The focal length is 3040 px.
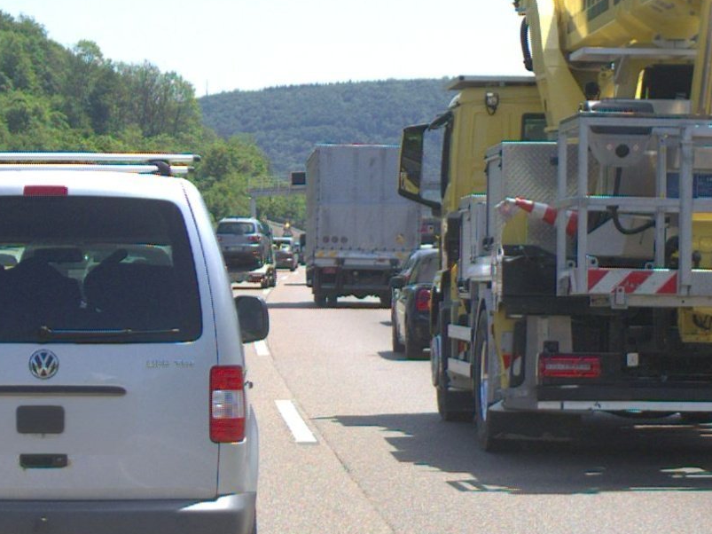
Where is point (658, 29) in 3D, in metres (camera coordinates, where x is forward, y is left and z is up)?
(21.64, -2.14, 1.67)

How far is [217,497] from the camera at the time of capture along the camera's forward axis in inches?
459

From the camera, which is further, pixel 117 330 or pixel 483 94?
pixel 483 94

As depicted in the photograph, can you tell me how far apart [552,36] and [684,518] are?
34.6 ft

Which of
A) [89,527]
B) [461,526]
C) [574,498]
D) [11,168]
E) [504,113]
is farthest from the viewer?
[504,113]

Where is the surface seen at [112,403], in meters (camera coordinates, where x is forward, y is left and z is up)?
(11.57, 0.93, -0.52)

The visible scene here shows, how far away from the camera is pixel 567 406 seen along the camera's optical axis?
19283 mm

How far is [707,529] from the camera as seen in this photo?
1624 centimetres

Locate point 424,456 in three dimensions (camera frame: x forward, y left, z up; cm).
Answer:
(2121, -48, -131)

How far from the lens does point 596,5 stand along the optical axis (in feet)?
82.4

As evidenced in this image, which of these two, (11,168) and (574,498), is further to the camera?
(574,498)

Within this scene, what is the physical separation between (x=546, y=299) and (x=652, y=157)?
5.07 feet

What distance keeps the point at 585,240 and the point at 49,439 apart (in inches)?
399

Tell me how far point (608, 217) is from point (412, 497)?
2796 mm

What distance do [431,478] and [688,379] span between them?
2.04 metres

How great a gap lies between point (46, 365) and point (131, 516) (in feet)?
2.18

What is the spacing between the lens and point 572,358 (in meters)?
19.0

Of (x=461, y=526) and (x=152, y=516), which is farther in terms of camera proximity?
(x=461, y=526)

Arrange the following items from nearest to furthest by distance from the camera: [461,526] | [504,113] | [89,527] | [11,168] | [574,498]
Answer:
[89,527] → [11,168] → [461,526] → [574,498] → [504,113]

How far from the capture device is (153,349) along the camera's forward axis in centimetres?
1164

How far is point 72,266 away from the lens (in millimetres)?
11653

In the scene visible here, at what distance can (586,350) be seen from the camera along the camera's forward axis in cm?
2068

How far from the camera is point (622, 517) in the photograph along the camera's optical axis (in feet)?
55.1
